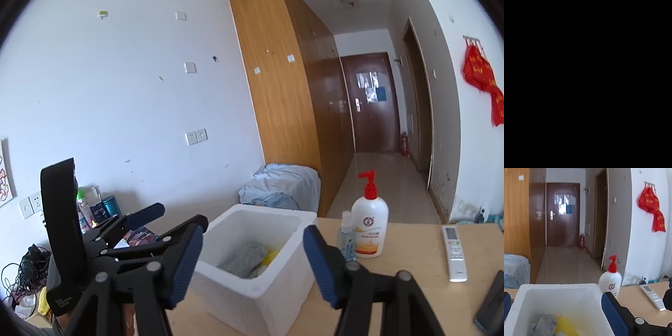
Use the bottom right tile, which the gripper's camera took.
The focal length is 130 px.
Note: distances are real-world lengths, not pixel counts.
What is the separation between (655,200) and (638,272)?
105.0cm

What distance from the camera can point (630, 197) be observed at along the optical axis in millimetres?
1586

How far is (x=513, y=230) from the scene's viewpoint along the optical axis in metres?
1.43

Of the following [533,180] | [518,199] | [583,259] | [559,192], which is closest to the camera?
[518,199]

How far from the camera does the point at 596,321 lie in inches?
8.74

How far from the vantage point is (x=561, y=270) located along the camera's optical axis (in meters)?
2.47

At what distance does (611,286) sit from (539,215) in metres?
2.35

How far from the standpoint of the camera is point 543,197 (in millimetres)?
3065

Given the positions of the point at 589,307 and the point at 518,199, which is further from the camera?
the point at 518,199

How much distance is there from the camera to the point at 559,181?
358.5 cm

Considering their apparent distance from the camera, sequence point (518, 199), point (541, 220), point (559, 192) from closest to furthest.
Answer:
point (518, 199), point (541, 220), point (559, 192)

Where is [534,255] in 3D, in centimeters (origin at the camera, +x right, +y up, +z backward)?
(-79.2, -5.5, -188.5)

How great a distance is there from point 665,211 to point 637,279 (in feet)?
3.68

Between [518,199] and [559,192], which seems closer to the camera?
[518,199]

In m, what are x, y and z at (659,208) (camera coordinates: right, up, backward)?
(1.083, 0.621, -1.678)

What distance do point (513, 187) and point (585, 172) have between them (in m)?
3.07

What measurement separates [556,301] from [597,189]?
2.94 metres

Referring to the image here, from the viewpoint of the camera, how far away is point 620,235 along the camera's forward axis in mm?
1947

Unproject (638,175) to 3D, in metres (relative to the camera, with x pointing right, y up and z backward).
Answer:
(0.733, 1.001, -1.487)

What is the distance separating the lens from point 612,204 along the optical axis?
214.6cm

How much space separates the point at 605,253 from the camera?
98.45 inches

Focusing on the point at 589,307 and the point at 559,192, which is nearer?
the point at 589,307

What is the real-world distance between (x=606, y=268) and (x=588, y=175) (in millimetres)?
2636
